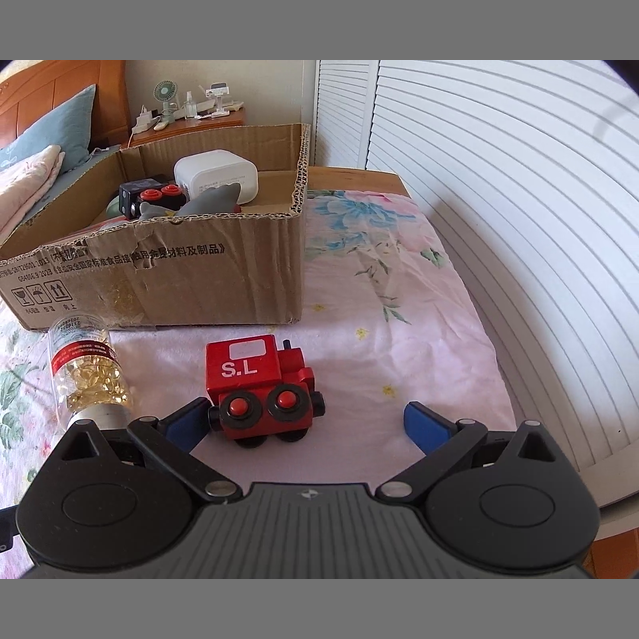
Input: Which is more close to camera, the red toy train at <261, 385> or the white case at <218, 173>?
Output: It's the red toy train.
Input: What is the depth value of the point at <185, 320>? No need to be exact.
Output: It's about 7 inches away.
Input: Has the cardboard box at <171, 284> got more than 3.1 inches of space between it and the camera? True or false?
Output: true
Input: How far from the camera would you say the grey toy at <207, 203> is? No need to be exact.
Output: Looks like 7 inches.
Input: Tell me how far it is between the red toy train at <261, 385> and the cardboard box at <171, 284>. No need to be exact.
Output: It comes to 3 inches.
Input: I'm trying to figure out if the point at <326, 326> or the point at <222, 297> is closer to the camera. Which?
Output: The point at <222, 297> sits closer.
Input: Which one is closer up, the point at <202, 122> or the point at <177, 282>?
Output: The point at <177, 282> is the nearer one.
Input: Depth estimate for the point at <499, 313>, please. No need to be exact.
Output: Roughly 13 inches from the viewpoint.
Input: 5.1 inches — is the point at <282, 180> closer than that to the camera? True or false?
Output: false
